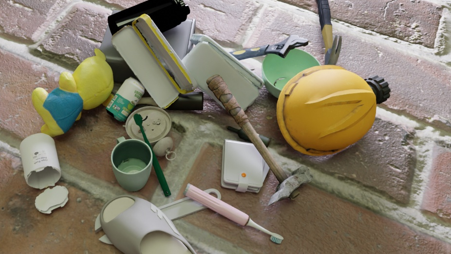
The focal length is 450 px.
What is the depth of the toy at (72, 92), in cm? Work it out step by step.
Opposite edges: (40, 116), (111, 69)
Physical size ~ 19.6 cm
Size in the image = sqrt((111 - 40)**2 + (116 - 69)**2) = 85 px
Distance = focal length * physical size / size in the image = 450 * 19.6 / 85 = 103.8 cm
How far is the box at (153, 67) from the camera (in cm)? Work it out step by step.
Opposite edges: (134, 18), (189, 92)
Physical size ~ 21.0 cm
Size in the image = sqrt((189 - 134)**2 + (92 - 18)**2) = 92 px
Distance = focal length * physical size / size in the image = 450 * 21.0 / 92 = 102.7 cm
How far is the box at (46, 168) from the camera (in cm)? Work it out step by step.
Opposite edges: (30, 135), (51, 212)
Physical size ~ 16.9 cm
Size in the image = sqrt((51 - 30)**2 + (212 - 135)**2) = 80 px
Distance = focal length * physical size / size in the image = 450 * 16.9 / 80 = 95.1 cm
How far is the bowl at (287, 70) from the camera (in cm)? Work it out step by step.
Opposite edges: (267, 90), (312, 55)
Physical size ~ 14.2 cm
Size in the image = sqrt((312 - 267)**2 + (90 - 55)**2) = 57 px
Distance = focal length * physical size / size in the image = 450 * 14.2 / 57 = 112.1 cm
